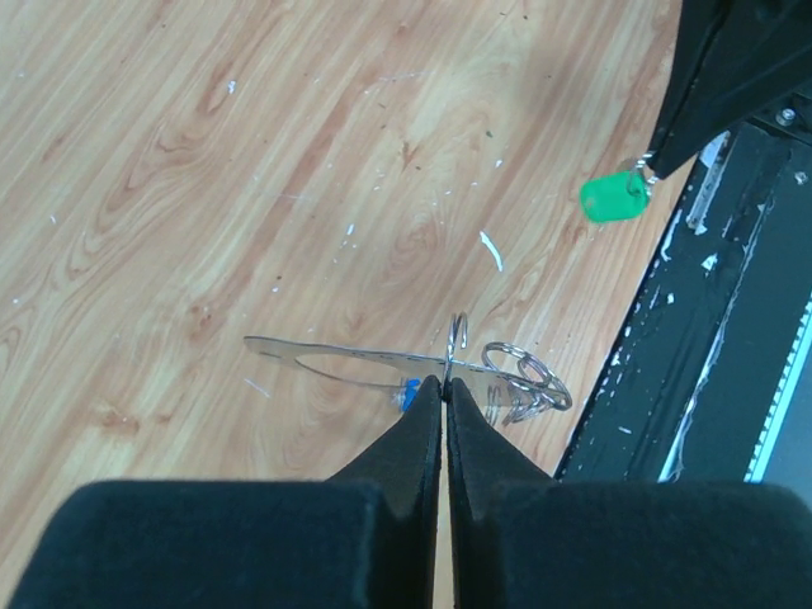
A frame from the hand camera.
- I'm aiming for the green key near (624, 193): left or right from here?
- Right.
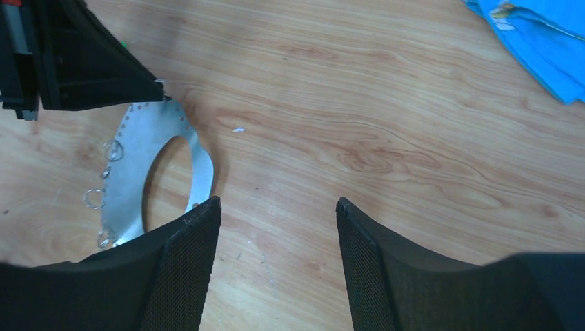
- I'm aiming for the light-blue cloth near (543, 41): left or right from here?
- Right.
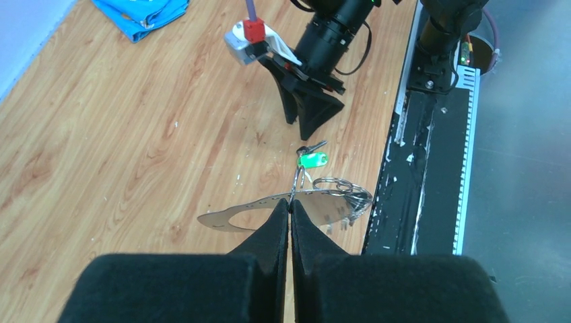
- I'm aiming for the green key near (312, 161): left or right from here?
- Right.
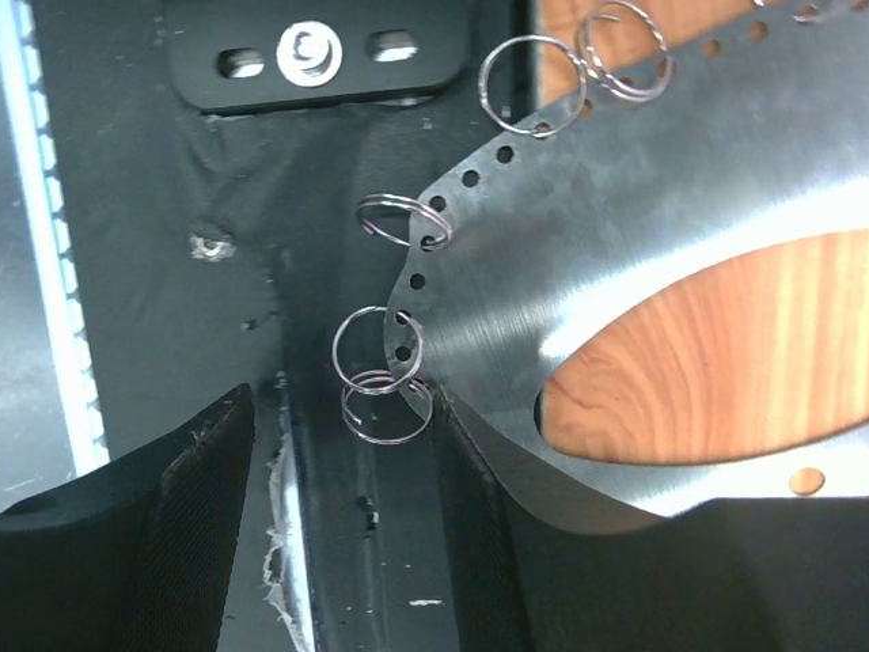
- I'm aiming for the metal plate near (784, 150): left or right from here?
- Right.
